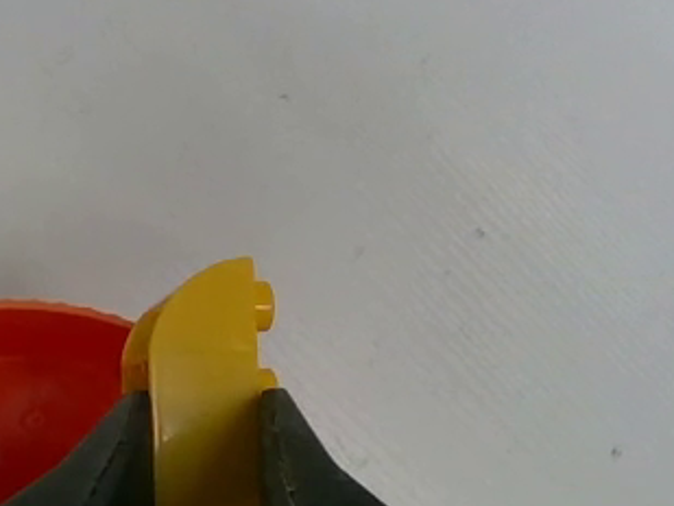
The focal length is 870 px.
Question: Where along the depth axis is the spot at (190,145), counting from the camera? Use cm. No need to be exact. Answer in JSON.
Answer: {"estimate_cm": 30}

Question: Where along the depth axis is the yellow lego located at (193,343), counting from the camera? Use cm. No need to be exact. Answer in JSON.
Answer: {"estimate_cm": 14}

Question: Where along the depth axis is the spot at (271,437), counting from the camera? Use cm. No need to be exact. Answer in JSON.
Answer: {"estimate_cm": 12}

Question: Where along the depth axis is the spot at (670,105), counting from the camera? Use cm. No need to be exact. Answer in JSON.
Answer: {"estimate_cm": 36}

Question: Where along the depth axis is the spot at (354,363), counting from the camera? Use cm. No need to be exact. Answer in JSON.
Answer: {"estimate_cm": 30}

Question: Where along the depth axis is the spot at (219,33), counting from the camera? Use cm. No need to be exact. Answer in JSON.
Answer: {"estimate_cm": 31}

